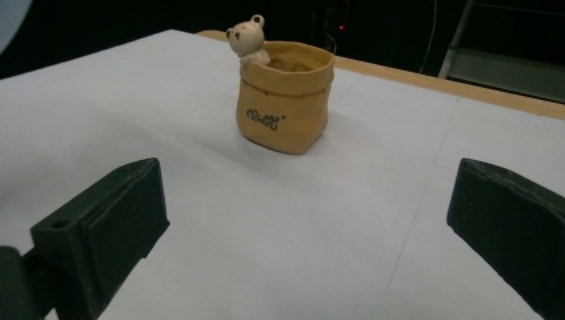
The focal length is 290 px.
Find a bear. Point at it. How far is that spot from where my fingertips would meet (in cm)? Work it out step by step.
Where the fingertips would meet: at (304, 176), depth ≈ 11.2 cm
Bear: at (245, 36), depth ≈ 21.4 cm
Ahead = object depth - fingertip depth = 21.4 - 11.2 = 10.2 cm
Right of the fingertips ≈ -3.5 cm
Down from the fingertips ≈ -9.8 cm
Distance = sqrt(ahead^2 + right^2 + down^2) = sqrt(10.2^2 + (-3.5)^2 + (-9.8)^2) = 14.6 cm
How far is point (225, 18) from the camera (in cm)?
143.6
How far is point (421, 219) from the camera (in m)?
0.201
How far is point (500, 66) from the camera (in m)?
1.373
